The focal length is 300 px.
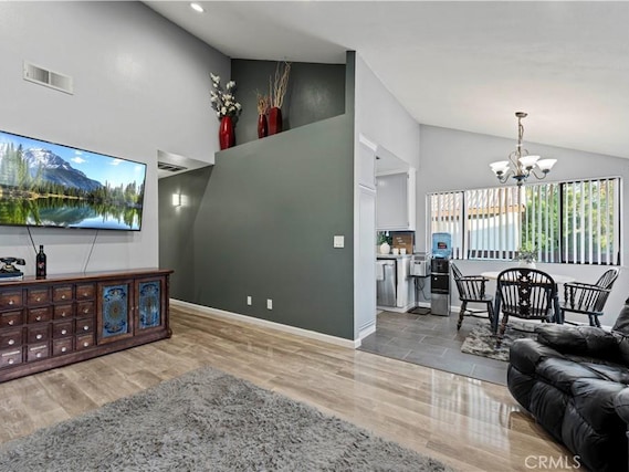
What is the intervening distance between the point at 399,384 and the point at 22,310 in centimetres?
346

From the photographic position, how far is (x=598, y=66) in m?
2.42

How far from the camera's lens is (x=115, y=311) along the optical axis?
3.33 metres

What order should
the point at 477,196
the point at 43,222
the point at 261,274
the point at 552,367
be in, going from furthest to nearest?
the point at 477,196, the point at 261,274, the point at 43,222, the point at 552,367

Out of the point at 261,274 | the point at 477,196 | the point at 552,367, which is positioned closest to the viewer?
the point at 552,367

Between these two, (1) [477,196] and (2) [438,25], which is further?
(1) [477,196]

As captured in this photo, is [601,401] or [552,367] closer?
[601,401]

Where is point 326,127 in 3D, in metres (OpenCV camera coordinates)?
(0.15, -1.34, 3.72)

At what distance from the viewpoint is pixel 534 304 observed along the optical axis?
3.47m

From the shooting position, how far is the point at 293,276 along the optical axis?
4007 mm

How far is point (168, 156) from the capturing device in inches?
180

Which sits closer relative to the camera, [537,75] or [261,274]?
[537,75]

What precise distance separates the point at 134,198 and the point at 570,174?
6.21 m

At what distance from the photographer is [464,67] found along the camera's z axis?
3080 millimetres

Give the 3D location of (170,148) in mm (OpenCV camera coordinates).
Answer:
(-2132, -1292, 4413)

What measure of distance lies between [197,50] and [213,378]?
16.0ft

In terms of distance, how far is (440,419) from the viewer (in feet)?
6.86

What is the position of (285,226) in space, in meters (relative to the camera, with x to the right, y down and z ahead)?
(-0.40, -0.13, 4.08)

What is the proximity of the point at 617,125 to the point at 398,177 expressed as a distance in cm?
290

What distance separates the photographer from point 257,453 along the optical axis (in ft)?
5.63

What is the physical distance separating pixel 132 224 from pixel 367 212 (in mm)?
3082

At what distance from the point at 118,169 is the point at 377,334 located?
12.8 ft

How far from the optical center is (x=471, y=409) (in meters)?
2.22
